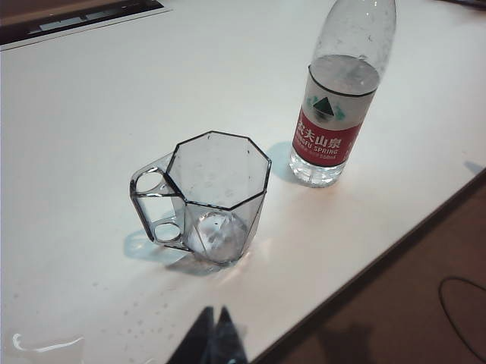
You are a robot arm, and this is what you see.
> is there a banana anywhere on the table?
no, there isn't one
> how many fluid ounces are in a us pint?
there are 16 us fluid ounces in a us pint.
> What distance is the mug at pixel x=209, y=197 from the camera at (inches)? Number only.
12.6
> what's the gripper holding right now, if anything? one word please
nothing
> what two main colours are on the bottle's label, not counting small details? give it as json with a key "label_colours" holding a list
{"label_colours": ["red", "white"]}
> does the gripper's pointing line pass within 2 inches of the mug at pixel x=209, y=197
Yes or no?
no
